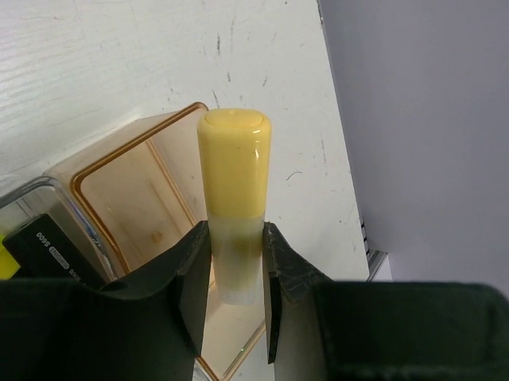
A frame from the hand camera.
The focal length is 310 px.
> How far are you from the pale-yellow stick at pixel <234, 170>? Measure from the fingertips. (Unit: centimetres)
4.6 centimetres
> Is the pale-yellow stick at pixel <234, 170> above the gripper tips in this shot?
yes
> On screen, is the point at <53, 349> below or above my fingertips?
below
